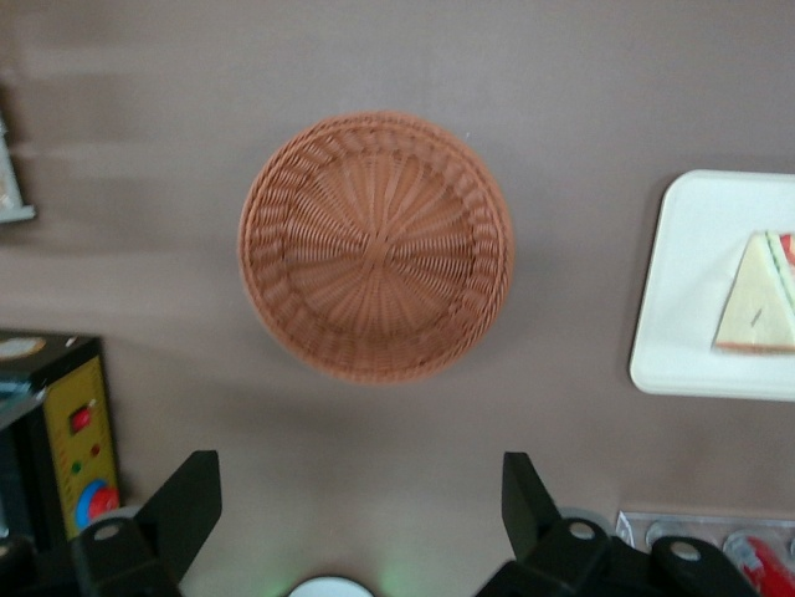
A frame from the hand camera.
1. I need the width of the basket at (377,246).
29.1 cm
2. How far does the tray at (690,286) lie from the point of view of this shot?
56.3 cm
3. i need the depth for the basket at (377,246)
55.4 cm
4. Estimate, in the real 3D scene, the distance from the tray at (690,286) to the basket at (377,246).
37.0 cm
